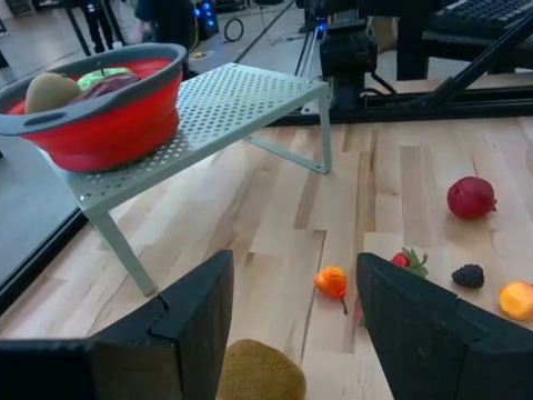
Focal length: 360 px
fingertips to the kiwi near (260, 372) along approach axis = 0.108 m
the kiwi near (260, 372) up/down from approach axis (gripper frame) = 0.151 m down
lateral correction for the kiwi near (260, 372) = Left
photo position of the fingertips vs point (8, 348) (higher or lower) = Higher
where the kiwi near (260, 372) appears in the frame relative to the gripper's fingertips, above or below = Below
